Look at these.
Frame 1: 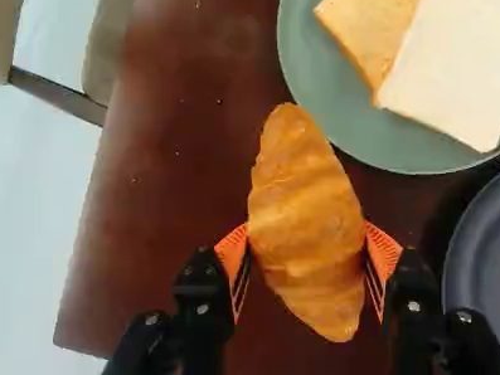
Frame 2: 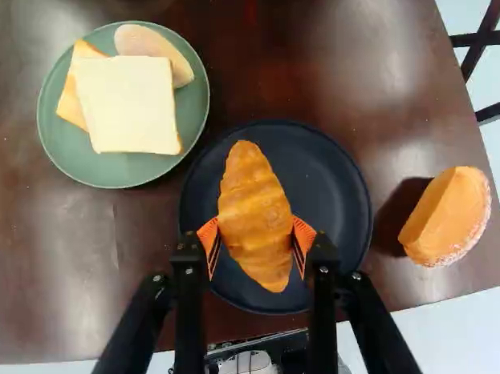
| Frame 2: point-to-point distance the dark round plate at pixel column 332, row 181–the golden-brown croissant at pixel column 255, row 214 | 16.1 cm. |
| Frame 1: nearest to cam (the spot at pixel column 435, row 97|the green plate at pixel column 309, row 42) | The spot at pixel column 435, row 97. |
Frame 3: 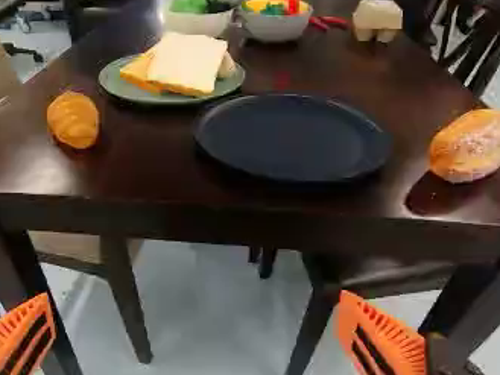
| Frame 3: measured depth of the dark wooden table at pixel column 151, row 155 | 45.7 cm. |
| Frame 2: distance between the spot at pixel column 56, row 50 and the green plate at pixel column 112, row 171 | 24.1 cm. |
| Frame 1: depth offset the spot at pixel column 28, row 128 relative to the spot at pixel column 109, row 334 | 91.2 cm. |
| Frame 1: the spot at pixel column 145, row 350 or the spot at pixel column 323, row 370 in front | The spot at pixel column 145, row 350. |
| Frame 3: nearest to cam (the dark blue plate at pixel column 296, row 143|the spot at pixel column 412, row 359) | The spot at pixel column 412, row 359. |
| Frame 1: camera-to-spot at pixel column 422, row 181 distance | 25.3 cm. |
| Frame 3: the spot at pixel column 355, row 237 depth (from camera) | 41.3 cm. |
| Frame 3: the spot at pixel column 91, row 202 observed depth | 37.9 cm. |
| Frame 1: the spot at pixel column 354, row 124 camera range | 26.2 cm. |
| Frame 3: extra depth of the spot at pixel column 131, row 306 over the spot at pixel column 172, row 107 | 18.3 cm. |
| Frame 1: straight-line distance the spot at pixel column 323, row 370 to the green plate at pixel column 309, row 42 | 30.3 cm. |
